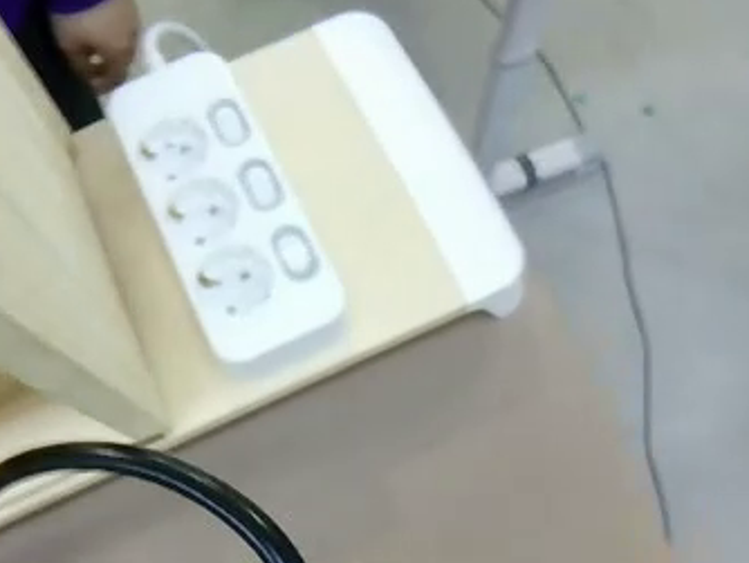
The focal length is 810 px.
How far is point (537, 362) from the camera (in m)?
0.460
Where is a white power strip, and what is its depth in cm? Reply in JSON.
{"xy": [261, 283], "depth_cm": 38.7}
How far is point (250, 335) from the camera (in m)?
0.383
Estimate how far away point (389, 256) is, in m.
0.424
